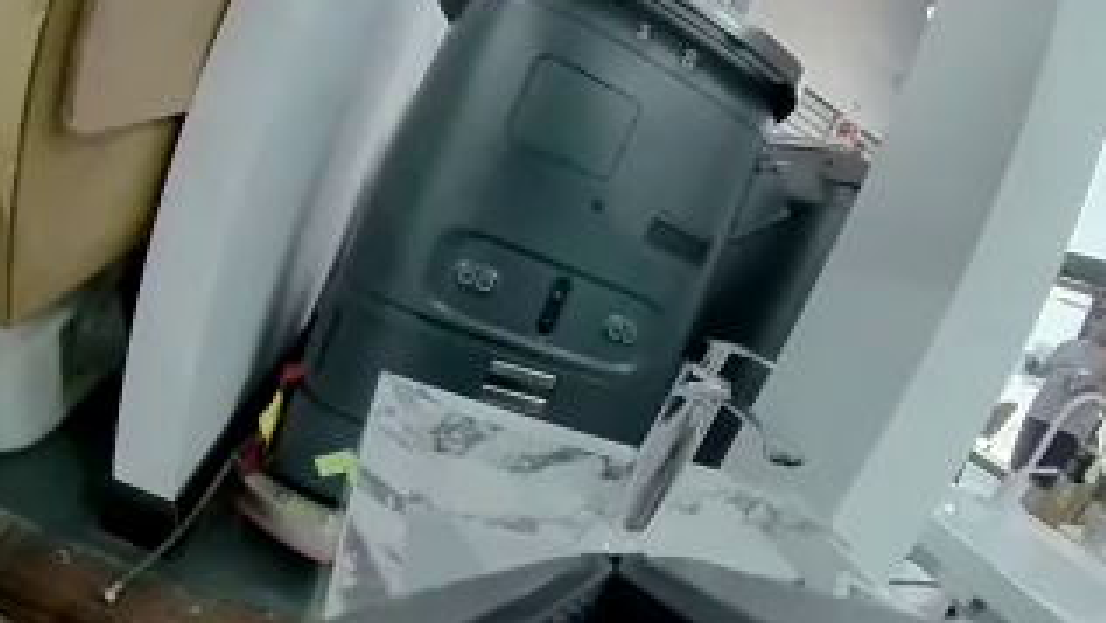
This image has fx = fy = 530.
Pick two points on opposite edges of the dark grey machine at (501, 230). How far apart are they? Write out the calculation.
True size ≈ 51.4 cm
Edge pixels: (381, 179), (696, 313)
Size in the image = √((696 − 381)² + (313 − 179)²) = 342 px
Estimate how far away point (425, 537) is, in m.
0.331
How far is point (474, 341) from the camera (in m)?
0.720
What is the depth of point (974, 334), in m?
0.583
